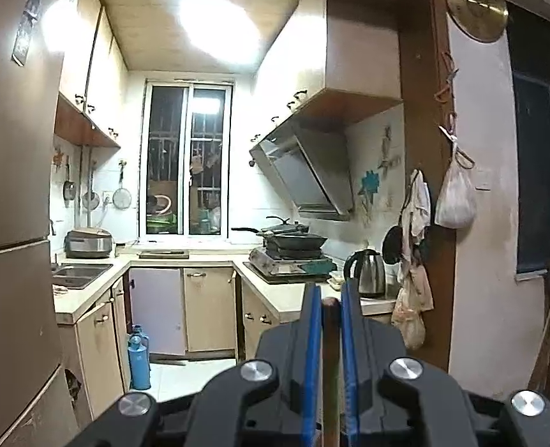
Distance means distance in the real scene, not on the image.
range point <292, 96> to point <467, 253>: 1.13 meters
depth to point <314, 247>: 2.14 meters
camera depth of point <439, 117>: 1.30 meters
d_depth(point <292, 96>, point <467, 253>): 0.57 meters
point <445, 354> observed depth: 1.32 meters
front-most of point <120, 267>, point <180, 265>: Point <120, 267>
